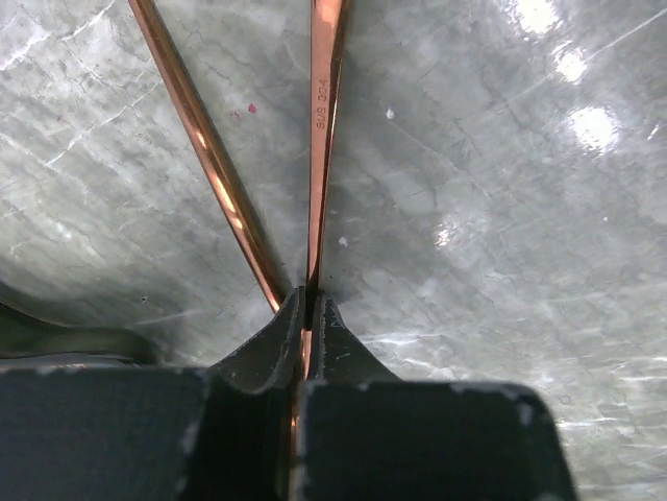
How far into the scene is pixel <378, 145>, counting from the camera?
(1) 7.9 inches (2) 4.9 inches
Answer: 2
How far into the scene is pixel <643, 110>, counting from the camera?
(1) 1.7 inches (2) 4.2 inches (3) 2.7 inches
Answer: 2
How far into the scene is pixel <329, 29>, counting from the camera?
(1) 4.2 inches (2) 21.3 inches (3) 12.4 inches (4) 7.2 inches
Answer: 1
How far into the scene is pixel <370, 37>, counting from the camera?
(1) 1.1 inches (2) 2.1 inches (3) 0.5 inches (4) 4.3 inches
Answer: 4
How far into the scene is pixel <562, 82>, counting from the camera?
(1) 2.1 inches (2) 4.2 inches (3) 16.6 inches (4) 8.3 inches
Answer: 2
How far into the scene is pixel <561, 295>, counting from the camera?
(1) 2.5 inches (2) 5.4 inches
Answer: 2
